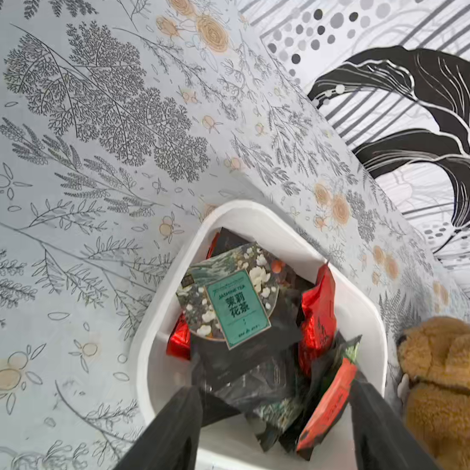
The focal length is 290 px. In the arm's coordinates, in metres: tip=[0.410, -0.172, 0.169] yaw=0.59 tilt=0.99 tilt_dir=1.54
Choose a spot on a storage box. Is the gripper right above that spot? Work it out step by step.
Storage box: pixel (289, 245)
Spot straight below the gripper: (125, 357)
Offset right in the picture ≈ 0.112 m
Offset up in the picture ≈ 0.085 m
Picture right, in the arm's axes = (cos(yaw), sin(yaw)) = (cos(0.59), sin(0.59)) = (0.831, 0.556)
Picture up, in the arm's axes = (-sin(yaw), cos(yaw)) = (-0.556, 0.831)
Move = offset right × picture right + offset up × picture up = 0.112 × (0.831, 0.556) + 0.085 × (-0.556, 0.831) = (0.046, 0.133) m
Goal = tip + move = (0.410, -0.172) + (0.046, 0.133) = (0.456, -0.039) m
Distance to move = √(0.046² + 0.133²) = 0.141 m
Lined up (within 0.02 m)? 0.141 ≥ 0.02, so no
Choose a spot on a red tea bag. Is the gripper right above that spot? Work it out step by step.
Red tea bag: pixel (318, 328)
Spot straight below the gripper: (125, 357)
Offset right in the picture ≈ 0.128 m
Offset up in the picture ≈ 0.017 m
Picture right, in the arm's axes = (cos(yaw), sin(yaw)) = (cos(0.59), sin(0.59)) = (0.831, 0.556)
Picture up, in the arm's axes = (-sin(yaw), cos(yaw)) = (-0.556, 0.831)
Move = offset right × picture right + offset up × picture up = 0.128 × (0.831, 0.556) + 0.017 × (-0.556, 0.831) = (0.097, 0.085) m
Goal = tip + move = (0.410, -0.172) + (0.097, 0.085) = (0.507, -0.087) m
Distance to move = √(0.097² + 0.085²) = 0.129 m
Lined up (within 0.02 m)? 0.129 ≥ 0.02, so no
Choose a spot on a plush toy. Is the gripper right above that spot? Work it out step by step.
Plush toy: pixel (448, 364)
Spot straight below the gripper: (125, 357)
Offset right in the picture ≈ 0.382 m
Offset up in the picture ≈ -0.028 m
Picture right, in the arm's axes = (cos(yaw), sin(yaw)) = (cos(0.59), sin(0.59)) = (0.831, 0.556)
Picture up, in the arm's axes = (-sin(yaw), cos(yaw)) = (-0.556, 0.831)
Move = offset right × picture right + offset up × picture up = 0.382 × (0.831, 0.556) + (-0.028) × (-0.556, 0.831) = (0.333, 0.189) m
Goal = tip + move = (0.410, -0.172) + (0.333, 0.189) = (0.743, 0.017) m
Distance to move = √(0.333² + 0.189²) = 0.383 m
Lined up (within 0.02 m)? 0.383 ≥ 0.02, so no
